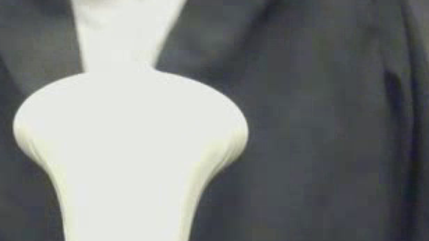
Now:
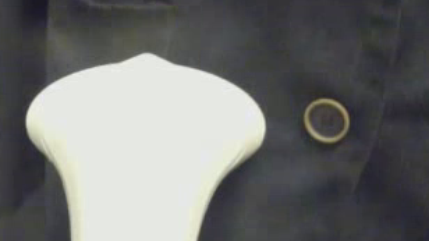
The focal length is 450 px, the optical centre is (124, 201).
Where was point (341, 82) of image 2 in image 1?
out of view
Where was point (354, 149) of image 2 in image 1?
out of view
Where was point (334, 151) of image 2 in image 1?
out of view
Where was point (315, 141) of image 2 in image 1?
out of view
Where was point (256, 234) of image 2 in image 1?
out of view
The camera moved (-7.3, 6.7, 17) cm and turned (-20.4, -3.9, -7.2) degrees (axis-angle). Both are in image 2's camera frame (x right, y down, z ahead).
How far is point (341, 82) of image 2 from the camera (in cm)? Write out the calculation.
Match in image 1: out of view, so can't triangulate
Estimated depth ≈ 17.9 cm
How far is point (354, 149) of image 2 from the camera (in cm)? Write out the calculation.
Match in image 1: out of view, so can't triangulate
Estimated depth ≈ 18.6 cm
